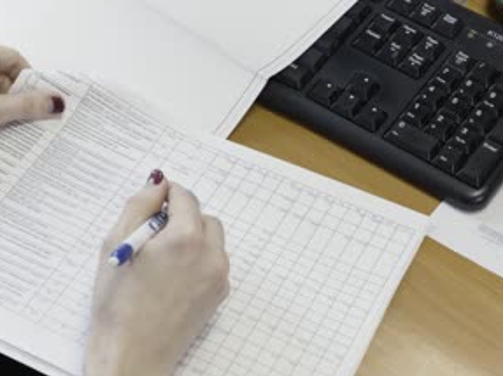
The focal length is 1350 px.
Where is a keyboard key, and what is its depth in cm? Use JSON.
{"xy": [412, 140], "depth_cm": 118.2}
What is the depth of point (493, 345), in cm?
110.0
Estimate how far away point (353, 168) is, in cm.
119.5
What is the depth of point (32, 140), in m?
1.168
